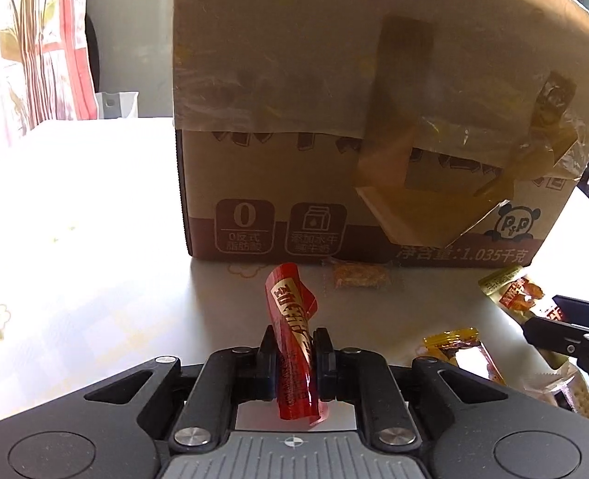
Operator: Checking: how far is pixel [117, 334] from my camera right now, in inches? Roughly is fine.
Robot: It's about 7 in away.
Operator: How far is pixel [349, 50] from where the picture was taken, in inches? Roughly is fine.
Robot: 6 in, roughly.
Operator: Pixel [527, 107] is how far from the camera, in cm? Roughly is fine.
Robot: It's 17 cm away.
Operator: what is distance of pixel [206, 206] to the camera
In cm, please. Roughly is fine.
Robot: Estimated at 21 cm.
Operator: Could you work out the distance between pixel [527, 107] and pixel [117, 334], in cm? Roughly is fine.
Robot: Around 29 cm.
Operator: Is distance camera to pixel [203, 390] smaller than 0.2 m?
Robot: Yes
